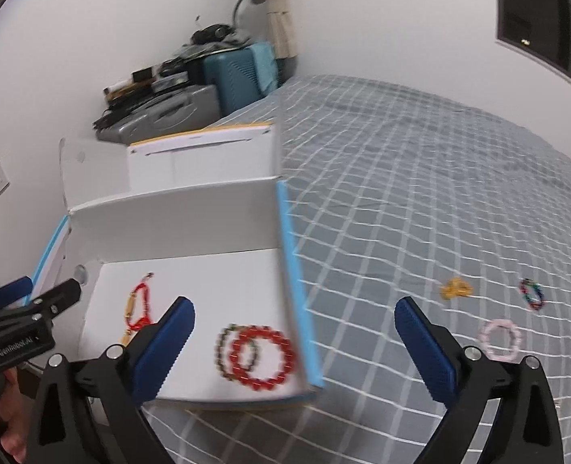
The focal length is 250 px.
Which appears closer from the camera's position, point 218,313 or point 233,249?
point 218,313

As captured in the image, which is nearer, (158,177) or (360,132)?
(158,177)

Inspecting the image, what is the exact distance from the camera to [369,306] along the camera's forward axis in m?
0.287

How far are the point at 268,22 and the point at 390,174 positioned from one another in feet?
3.218

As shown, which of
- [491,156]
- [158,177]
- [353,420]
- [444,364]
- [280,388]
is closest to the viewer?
[444,364]

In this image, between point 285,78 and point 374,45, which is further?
point 285,78

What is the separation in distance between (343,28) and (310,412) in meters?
1.325

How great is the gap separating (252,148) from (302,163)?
12.2 cm

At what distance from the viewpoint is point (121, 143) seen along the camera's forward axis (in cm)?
58.8

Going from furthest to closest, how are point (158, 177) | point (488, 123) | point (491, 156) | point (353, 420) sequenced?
point (488, 123)
point (491, 156)
point (158, 177)
point (353, 420)

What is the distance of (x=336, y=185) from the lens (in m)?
0.487

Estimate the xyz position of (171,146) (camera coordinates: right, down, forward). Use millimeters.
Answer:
(-249, -186, 478)

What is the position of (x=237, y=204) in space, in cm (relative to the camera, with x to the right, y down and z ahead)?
(-6.1, -3.4, 30.8)

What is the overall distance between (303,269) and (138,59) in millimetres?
1027

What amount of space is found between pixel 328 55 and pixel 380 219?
3.361 feet

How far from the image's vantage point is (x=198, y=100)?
2.535 feet

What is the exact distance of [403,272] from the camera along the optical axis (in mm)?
320

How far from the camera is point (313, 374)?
138 millimetres

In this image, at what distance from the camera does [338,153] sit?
60.0 centimetres

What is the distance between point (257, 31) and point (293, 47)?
23.9cm

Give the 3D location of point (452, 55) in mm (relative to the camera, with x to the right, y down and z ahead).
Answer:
(702, -761, 674)

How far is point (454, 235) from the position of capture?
14.41 inches

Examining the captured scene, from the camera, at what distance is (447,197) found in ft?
1.493
